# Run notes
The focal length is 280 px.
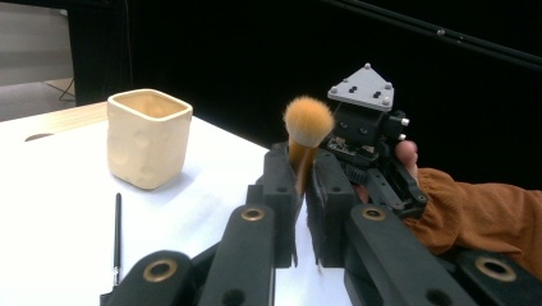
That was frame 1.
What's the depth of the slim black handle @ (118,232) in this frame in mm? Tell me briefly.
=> From where the picture was taken, the slim black handle @ (118,232) is about 302 mm away.
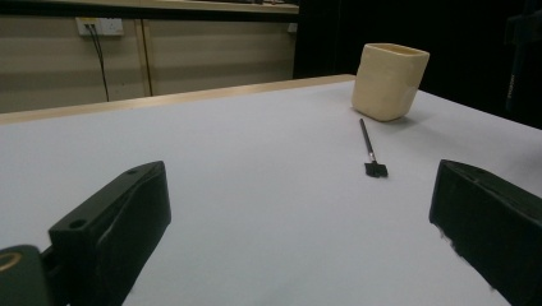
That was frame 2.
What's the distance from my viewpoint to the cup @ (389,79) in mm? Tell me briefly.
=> The cup @ (389,79) appears at a camera distance of 420 mm.
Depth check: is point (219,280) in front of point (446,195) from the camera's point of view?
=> No
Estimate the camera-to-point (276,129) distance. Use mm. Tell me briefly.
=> From the lens, point (276,129) is about 399 mm away.
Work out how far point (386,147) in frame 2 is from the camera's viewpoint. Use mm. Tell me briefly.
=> Looking through the camera, point (386,147) in frame 2 is about 385 mm away.
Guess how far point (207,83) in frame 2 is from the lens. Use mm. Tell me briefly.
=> The distance from the camera to point (207,83) in frame 2 is 1624 mm.
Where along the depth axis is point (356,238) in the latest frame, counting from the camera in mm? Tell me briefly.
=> Point (356,238) in the latest frame is at a depth of 235 mm.
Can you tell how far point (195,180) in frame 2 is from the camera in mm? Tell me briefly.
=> The camera is separated from point (195,180) in frame 2 by 282 mm.
